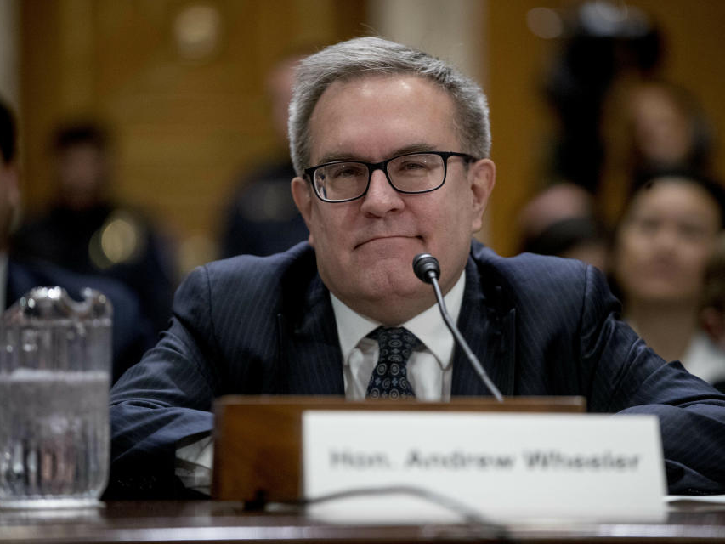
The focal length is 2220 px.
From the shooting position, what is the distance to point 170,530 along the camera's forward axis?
6.89 ft

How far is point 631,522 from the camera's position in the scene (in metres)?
2.27

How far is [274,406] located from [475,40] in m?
8.37

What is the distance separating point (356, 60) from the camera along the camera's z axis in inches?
154

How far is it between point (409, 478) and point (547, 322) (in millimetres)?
1626

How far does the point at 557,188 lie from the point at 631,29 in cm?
137

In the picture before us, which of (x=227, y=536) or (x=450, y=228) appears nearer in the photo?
(x=227, y=536)

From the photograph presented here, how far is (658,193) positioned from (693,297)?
16.9 inches

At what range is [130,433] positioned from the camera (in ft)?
10.6

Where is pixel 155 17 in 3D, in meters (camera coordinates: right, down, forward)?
(-1.05, -1.30, 11.34)

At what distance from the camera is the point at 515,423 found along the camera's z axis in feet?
8.06

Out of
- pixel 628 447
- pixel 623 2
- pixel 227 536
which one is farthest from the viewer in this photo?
pixel 623 2

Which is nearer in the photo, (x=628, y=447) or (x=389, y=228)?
(x=628, y=447)

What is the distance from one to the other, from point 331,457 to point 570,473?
0.89ft

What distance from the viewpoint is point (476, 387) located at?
380 cm

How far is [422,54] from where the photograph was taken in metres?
4.01

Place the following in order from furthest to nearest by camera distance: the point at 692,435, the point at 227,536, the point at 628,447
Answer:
the point at 692,435 > the point at 628,447 > the point at 227,536

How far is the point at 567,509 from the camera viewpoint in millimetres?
2422

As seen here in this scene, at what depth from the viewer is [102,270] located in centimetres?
884

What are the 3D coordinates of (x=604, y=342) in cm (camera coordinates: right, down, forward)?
(44, 13, 402)

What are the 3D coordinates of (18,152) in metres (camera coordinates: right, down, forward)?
(-0.92, -0.32, 5.96)

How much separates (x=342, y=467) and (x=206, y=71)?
9.14 metres

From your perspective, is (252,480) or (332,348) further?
(332,348)
